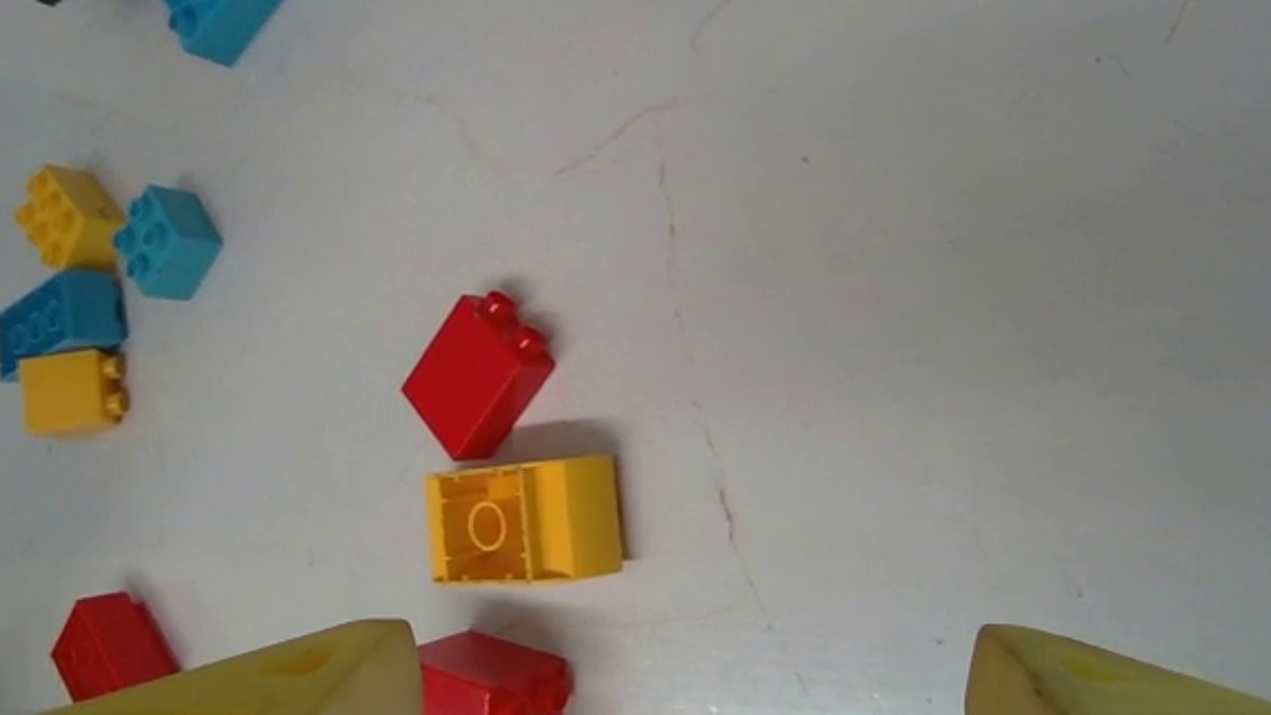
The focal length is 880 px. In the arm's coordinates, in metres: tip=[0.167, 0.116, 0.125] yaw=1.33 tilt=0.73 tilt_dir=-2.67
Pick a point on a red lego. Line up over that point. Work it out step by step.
Red lego: pixel (496, 696)
Going straight down, the gripper lands at: (952, 533)
Offset right in the image ≈ -0.108 m
Offset up in the image ≈ -0.046 m
Image right, in the arm's axes = (cos(yaw), sin(yaw)) = (cos(1.33), sin(1.33)) = (0.238, 0.971)
Image up, in the arm's axes = (-sin(yaw), cos(yaw)) = (-0.971, 0.238)
Move = offset right × image right + offset up × image up = -0.108 × (0.238, 0.971) + (-0.046) × (-0.971, 0.238) = (0.019, -0.116) m
New position = tip + move = (0.167, 0.116) + (0.019, -0.116) = (0.186, 0.000) m
Length of the move = √(0.019² + (-0.116)²) = 0.118 m
Lined up to begin with (within 0.02 m)? 0.118 ≥ 0.02, so no
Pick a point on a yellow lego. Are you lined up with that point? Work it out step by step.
Yellow lego: pixel (541, 520)
Going straight down, the gripper lands at: (952, 533)
Offset right in the image ≈ -0.101 m
Offset up in the image ≈ -0.002 m
Image right, in the arm's axes = (cos(yaw), sin(yaw)) = (cos(1.33), sin(1.33)) = (0.238, 0.971)
Image up, in the arm's axes = (-sin(yaw), cos(yaw)) = (-0.971, 0.238)
Move = offset right × image right + offset up × image up = -0.101 × (0.238, 0.971) + (-0.002) × (-0.971, 0.238) = (-0.022, -0.099) m
New position = tip + move = (0.167, 0.116) + (-0.022, -0.099) = (0.145, 0.017) m
Length of the move = √((-0.022)² + (-0.099)²) = 0.101 m
Lined up (within 0.02 m)? 0.101 ≥ 0.02, so no
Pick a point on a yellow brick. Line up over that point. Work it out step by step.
Yellow brick: pixel (67, 218)
Going straight down, the gripper lands at: (952, 533)
Offset right in the image ≈ -0.358 m
Offset up in the image ≈ 0.105 m
Image right, in the arm's axes = (cos(yaw), sin(yaw)) = (cos(1.33), sin(1.33)) = (0.238, 0.971)
Image up, in the arm's axes = (-sin(yaw), cos(yaw)) = (-0.971, 0.238)
Move = offset right × image right + offset up × image up = -0.358 × (0.238, 0.971) + 0.105 × (-0.971, 0.238) = (-0.187, -0.323) m
New position = tip + move = (0.167, 0.116) + (-0.187, -0.323) = (-0.020, -0.207) m
Length of the move = √((-0.187)² + (-0.323)²) = 0.373 m
Lined up to begin with (within 0.02 m)? 0.373 ≥ 0.02, so no
